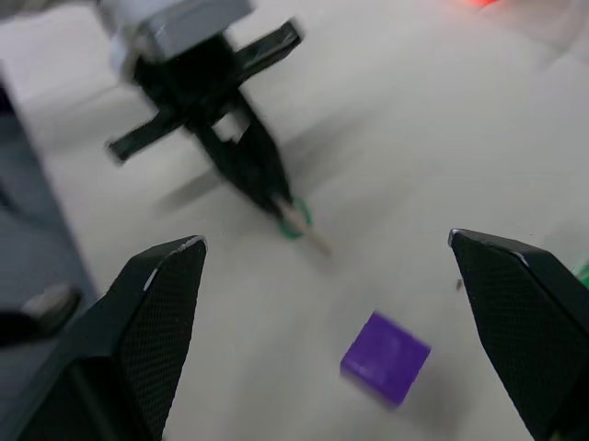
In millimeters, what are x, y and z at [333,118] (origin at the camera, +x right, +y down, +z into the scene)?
(30, -75, 273)

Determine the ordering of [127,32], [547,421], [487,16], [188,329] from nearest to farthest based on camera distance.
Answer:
[547,421] → [188,329] → [127,32] → [487,16]

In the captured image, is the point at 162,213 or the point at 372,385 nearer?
the point at 372,385

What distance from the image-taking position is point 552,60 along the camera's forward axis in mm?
318

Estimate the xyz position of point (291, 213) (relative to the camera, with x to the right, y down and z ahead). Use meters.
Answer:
(-0.002, -0.002, 0.206)

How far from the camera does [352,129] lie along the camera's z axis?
26.8 cm

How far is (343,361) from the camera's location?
15.7cm

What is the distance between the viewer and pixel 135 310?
0.198ft

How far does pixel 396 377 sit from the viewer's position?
0.478 ft

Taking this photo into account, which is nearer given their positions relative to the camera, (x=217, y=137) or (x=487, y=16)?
(x=217, y=137)

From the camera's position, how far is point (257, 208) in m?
0.23

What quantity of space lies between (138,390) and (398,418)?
131 millimetres

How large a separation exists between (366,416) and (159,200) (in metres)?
0.17

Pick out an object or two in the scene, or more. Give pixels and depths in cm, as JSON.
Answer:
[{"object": "purple block", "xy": [385, 358], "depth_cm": 15.1}]

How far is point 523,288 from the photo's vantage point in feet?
0.23

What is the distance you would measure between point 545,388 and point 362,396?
113 mm

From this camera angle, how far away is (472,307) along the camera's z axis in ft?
0.29

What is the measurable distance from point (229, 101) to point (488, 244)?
15.3cm
